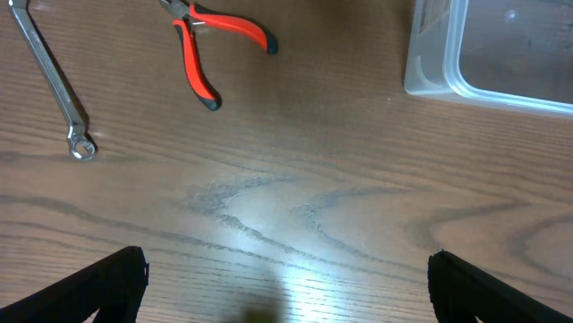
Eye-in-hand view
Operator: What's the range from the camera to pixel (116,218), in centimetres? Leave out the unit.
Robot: 27.3
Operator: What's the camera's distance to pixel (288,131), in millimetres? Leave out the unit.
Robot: 266
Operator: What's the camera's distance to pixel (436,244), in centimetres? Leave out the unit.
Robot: 28.1
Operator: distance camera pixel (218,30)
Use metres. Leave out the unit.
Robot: 0.254
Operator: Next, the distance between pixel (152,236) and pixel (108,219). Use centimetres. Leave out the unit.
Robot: 4.4
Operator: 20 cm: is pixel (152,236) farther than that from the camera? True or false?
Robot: True
